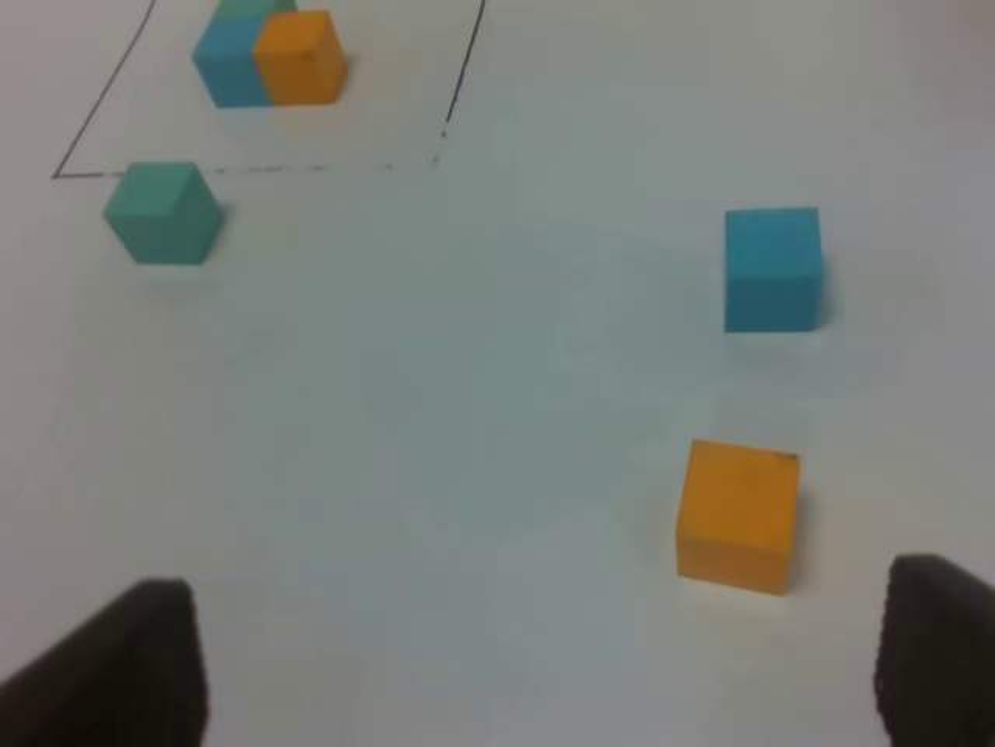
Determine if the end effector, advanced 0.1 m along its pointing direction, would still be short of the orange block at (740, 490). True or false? True
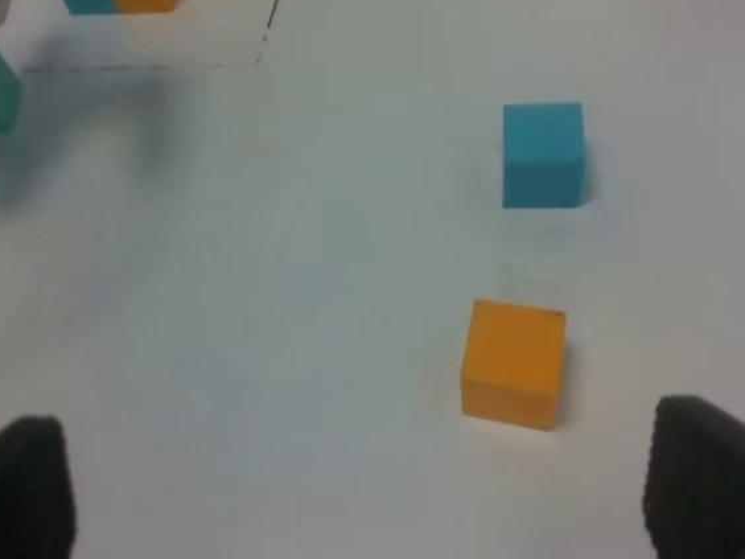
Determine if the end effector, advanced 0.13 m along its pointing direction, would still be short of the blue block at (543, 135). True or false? True
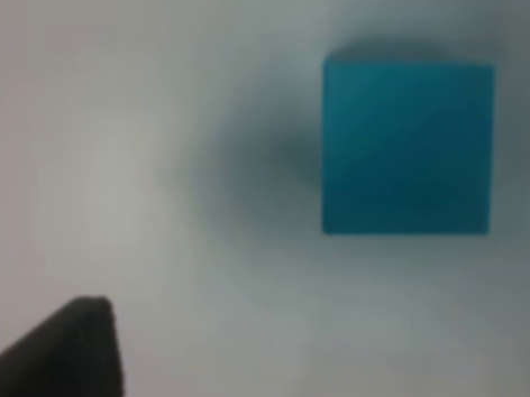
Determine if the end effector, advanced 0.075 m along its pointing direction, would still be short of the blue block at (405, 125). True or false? False
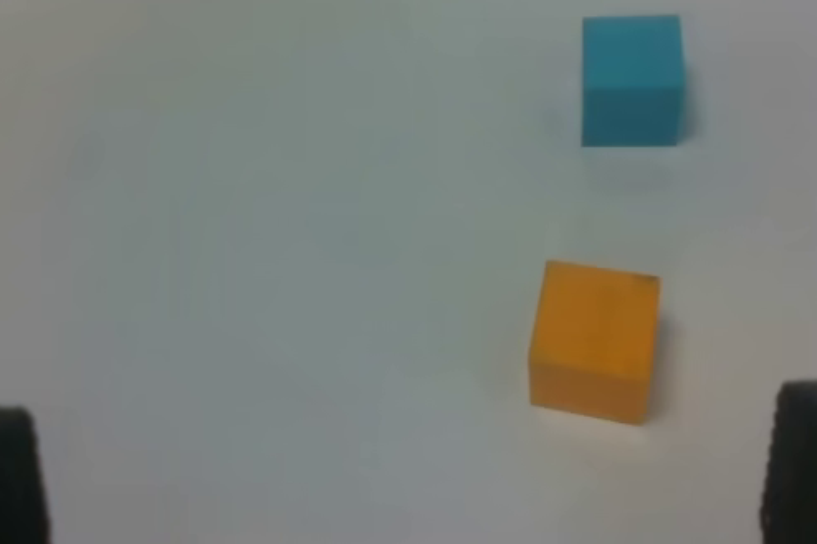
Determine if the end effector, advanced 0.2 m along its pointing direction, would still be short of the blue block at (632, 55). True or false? True
